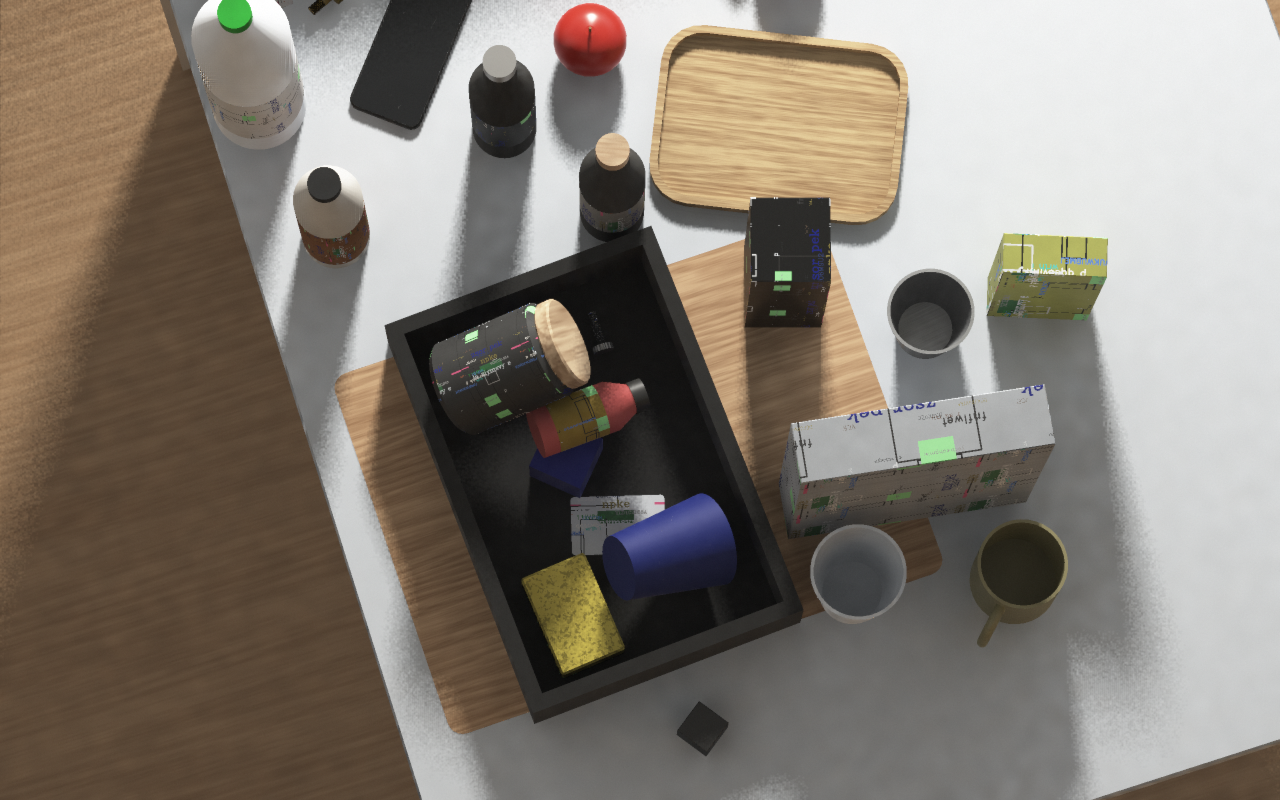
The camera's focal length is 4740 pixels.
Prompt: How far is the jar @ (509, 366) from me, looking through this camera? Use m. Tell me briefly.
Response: It's 4.22 metres away.

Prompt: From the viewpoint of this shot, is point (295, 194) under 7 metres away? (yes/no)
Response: Yes.

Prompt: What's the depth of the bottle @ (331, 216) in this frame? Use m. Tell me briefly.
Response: 4.24 metres or so.

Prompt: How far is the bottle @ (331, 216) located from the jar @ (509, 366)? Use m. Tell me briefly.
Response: They're about 0.21 metres apart.

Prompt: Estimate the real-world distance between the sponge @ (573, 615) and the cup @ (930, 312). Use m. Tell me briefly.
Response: Straight line: 0.44 metres.

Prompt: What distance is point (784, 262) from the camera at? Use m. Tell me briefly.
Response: 4.20 metres from the camera.

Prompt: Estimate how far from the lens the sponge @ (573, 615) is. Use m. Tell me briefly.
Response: The camera is 4.30 metres from the sponge @ (573, 615).

